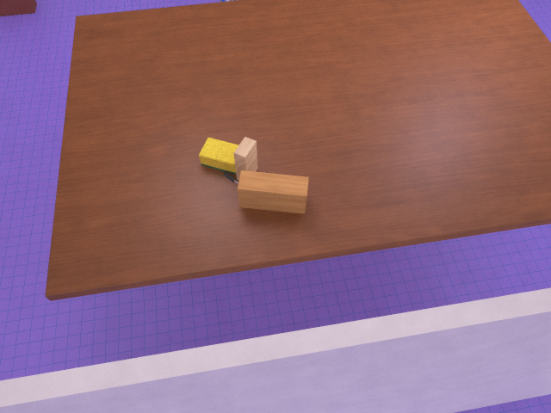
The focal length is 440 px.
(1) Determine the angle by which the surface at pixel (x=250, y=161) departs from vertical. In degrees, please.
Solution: 0
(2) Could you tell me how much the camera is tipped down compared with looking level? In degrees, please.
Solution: 58
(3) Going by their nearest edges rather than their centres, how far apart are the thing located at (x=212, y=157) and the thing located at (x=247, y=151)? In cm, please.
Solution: 1.0
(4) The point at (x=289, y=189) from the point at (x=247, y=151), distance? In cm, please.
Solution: 12.7
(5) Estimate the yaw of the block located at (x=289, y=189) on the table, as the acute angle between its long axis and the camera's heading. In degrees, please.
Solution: 84
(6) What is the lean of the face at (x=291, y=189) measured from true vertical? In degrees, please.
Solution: 89
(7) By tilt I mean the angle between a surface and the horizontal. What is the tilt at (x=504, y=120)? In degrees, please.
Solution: 0
